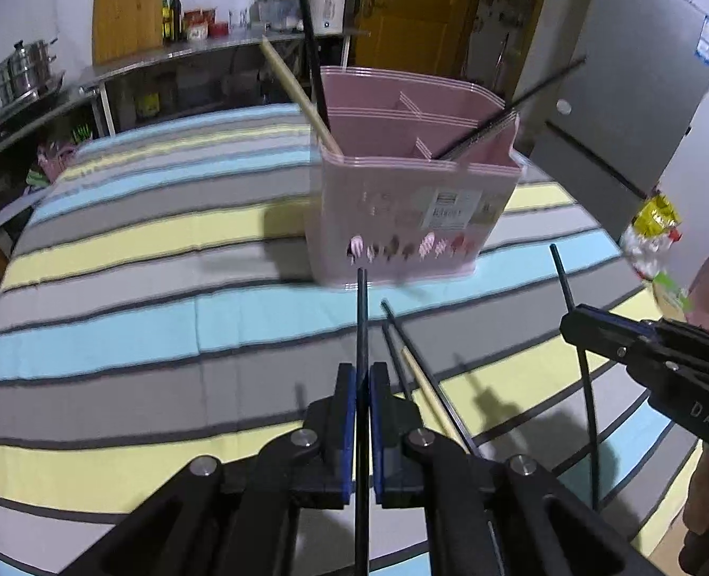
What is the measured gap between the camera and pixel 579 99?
80.8cm

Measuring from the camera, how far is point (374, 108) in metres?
0.230

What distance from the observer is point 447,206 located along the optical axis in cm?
21.2

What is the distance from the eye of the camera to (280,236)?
27.7 centimetres

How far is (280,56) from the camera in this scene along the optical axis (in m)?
1.244

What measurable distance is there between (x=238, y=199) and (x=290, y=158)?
0.304 ft

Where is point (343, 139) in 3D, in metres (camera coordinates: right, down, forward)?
(-0.008, -0.097, 0.199)

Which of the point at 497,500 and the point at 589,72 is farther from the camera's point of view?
the point at 589,72

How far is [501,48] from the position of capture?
9.410ft

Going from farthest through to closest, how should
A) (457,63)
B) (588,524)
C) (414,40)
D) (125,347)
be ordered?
(457,63) → (414,40) → (125,347) → (588,524)

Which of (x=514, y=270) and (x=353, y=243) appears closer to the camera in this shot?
(x=353, y=243)

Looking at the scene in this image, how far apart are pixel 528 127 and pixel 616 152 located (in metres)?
1.995

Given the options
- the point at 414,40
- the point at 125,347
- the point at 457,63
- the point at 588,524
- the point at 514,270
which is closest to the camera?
the point at 588,524

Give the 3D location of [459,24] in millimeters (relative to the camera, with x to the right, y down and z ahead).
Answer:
(628, -1605, 1432)

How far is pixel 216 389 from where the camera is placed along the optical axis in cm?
18.9

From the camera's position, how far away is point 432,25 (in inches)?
53.39

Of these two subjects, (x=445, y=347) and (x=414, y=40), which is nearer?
(x=445, y=347)

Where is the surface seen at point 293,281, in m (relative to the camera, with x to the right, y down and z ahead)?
(-0.046, -0.005, 0.249)

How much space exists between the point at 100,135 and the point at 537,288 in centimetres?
126.3

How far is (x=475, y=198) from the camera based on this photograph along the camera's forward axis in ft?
0.687

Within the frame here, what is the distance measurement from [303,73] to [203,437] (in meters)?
1.762

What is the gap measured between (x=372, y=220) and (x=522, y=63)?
10.321 feet

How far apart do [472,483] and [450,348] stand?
176 millimetres
